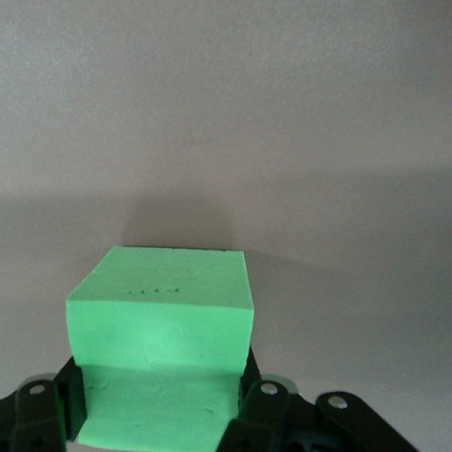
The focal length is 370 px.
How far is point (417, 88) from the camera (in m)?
0.151
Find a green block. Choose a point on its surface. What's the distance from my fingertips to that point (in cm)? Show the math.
Where the fingertips would meet: at (165, 368), depth ≈ 16.4 cm
Green block: at (159, 319), depth ≈ 11.8 cm
Ahead = object depth - fingertip depth = 11.8 - 16.4 = -4.6 cm
Right of the fingertips ≈ 0.1 cm
Down from the fingertips ≈ -3.3 cm
Distance = √(ahead² + right² + down²) = √((-4.6)² + 0.1² + (-3.3)²) = 5.7 cm
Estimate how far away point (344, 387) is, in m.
0.192
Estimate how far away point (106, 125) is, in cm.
16.4
